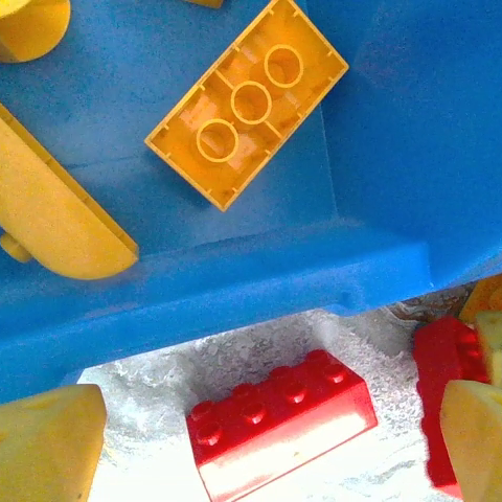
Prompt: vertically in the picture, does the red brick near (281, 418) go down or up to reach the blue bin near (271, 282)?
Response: up

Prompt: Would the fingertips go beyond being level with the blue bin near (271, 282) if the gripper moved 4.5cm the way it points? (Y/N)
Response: Y

